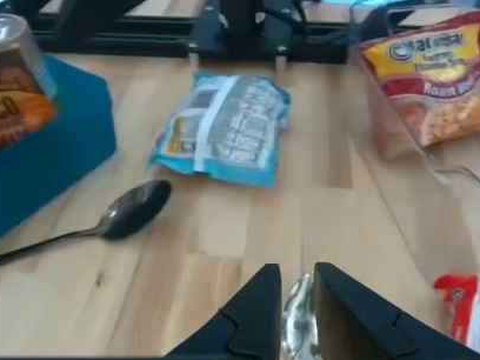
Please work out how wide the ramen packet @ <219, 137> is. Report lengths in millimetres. Roughly 96 millimetres.
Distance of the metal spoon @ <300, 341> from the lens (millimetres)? The camera is 233 millimetres from the metal spoon @ <300, 341>.
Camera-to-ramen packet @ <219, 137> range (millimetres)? Looks like 325 millimetres.
